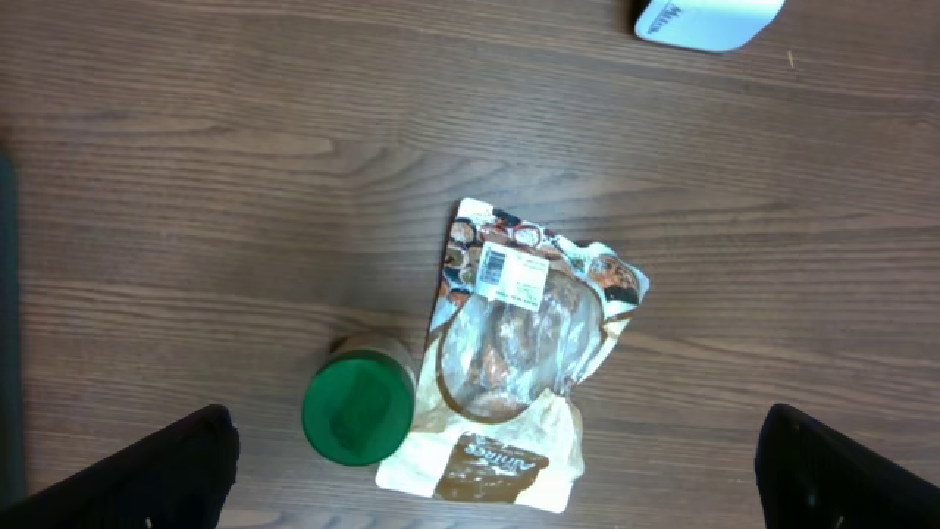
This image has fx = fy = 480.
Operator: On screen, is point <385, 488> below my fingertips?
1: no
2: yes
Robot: 2
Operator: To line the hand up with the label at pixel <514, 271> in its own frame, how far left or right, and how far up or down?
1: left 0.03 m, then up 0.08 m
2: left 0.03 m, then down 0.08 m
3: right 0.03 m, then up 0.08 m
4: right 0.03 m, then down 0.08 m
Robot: 4
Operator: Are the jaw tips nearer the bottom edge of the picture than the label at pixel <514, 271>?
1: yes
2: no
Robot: 1
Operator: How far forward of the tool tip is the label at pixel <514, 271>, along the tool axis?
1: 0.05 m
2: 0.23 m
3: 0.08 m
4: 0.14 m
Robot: 2
